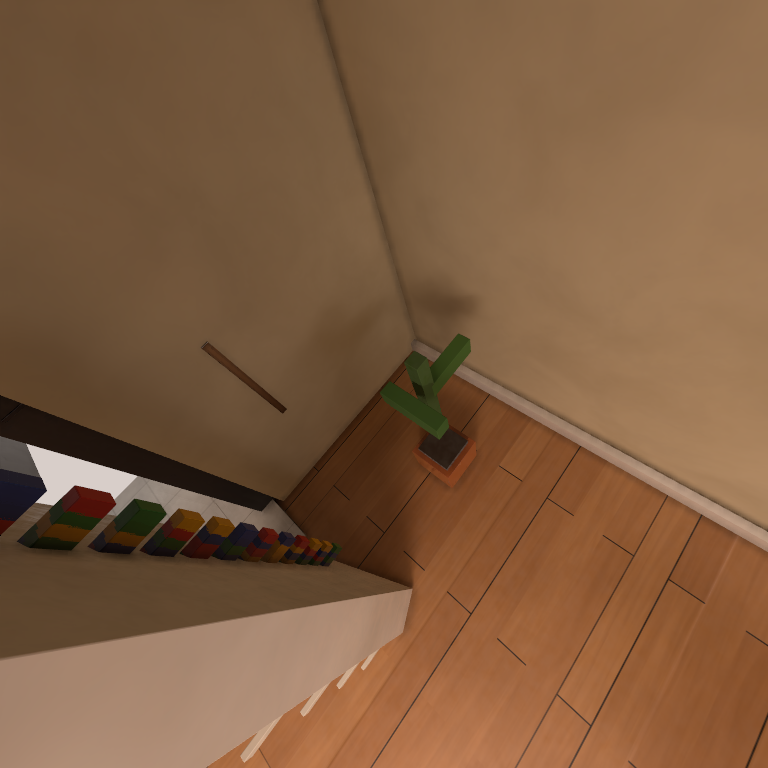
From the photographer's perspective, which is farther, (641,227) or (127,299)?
(127,299)

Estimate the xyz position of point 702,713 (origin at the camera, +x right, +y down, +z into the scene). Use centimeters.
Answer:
(113.0, 116.9, 124.4)

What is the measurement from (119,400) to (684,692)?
2182mm

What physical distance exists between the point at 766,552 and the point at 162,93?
249.6 centimetres

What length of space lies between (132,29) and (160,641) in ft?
3.53

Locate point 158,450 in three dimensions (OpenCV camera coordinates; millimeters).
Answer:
(-791, 233, 1230)

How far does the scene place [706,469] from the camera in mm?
1339

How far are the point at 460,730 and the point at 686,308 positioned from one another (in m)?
1.70

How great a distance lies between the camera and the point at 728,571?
140.3cm

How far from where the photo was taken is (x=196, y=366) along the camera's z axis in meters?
1.18

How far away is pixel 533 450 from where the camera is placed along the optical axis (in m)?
1.80

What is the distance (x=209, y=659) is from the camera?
1.444 ft

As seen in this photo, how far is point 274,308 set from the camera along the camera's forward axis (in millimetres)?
1301

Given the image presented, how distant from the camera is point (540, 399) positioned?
1770mm

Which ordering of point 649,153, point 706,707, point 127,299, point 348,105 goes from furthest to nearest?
point 706,707 > point 348,105 > point 127,299 > point 649,153

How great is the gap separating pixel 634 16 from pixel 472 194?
51.4 cm

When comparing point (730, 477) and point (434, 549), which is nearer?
point (730, 477)

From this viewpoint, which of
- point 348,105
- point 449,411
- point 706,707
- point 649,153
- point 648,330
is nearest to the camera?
point 649,153

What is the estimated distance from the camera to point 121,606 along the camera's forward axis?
1.300 ft

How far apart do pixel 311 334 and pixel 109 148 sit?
855 millimetres

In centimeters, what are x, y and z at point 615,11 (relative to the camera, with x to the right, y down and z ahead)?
(38.7, -62.3, 58.7)

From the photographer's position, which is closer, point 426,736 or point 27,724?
point 27,724

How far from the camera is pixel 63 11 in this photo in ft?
2.08
